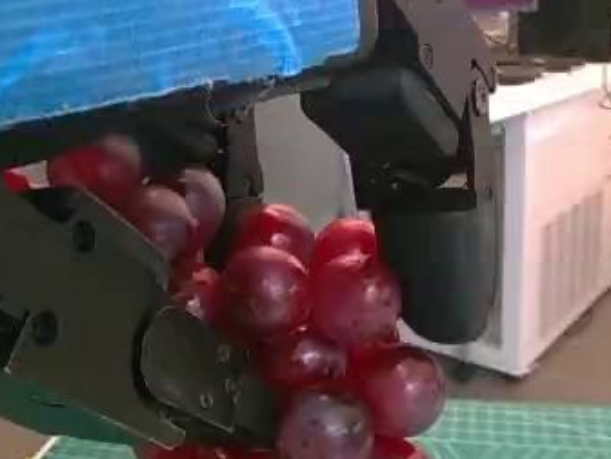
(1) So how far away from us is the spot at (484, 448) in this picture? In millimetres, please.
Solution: 378 mm
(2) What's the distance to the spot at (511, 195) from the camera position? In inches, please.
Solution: 56.9 in
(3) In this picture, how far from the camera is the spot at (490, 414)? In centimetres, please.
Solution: 41.0 cm
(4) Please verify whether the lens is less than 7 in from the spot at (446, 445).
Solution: no
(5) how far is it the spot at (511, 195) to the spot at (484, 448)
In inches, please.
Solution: 44.6 in
